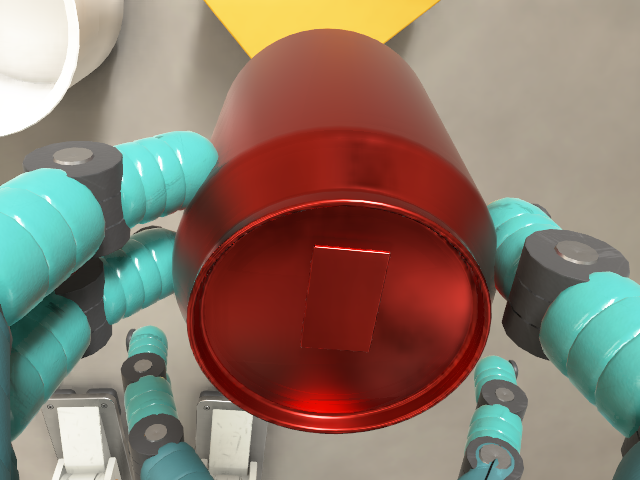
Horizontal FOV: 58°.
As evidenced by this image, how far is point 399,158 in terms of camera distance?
0.105 m

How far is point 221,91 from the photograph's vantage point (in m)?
0.591

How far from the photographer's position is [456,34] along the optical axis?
57.1 centimetres

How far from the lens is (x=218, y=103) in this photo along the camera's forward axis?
23.51 inches

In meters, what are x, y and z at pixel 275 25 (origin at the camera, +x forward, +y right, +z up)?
(0.466, -0.036, 0.172)

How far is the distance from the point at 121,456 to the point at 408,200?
0.841 meters

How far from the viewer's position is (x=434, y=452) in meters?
0.877

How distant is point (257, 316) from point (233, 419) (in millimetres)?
721

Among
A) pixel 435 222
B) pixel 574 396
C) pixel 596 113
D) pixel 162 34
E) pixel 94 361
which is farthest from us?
pixel 574 396

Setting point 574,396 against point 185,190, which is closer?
point 185,190

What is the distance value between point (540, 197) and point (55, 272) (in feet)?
2.129

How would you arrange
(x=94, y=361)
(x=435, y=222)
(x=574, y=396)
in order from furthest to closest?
(x=574, y=396) > (x=94, y=361) > (x=435, y=222)

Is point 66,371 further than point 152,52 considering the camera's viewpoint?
No

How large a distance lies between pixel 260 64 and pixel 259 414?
0.308ft

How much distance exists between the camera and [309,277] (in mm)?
106

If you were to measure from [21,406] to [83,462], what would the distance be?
0.801m

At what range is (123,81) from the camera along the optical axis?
58.3 cm

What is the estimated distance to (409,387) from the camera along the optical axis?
0.123m

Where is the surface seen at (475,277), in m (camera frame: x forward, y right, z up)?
(0.105, 0.028, -0.007)

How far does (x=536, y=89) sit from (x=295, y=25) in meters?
0.279

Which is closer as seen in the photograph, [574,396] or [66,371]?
[66,371]

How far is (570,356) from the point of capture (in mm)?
95

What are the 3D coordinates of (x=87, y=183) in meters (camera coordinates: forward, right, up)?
(0.096, -0.038, 0.009)
